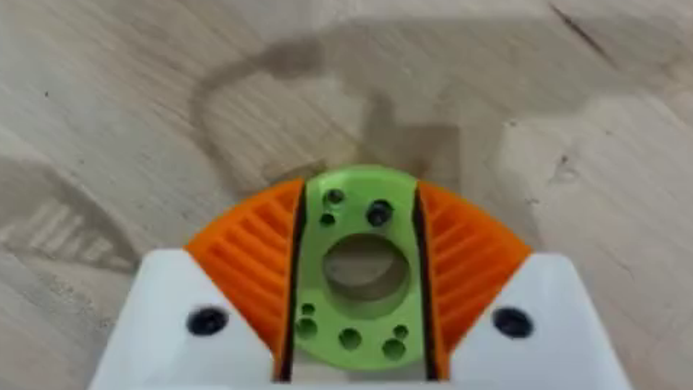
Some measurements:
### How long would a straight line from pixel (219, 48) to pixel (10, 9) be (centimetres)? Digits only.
9.1

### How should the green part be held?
Gently, by its outer edges

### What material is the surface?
Wood

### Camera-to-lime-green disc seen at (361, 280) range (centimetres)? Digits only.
22.8

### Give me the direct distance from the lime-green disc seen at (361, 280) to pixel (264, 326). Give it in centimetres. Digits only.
9.0

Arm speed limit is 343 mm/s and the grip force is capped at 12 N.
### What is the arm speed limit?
The arm speed limit is 343 mm/s.

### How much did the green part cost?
I can't tell its price from the photo.

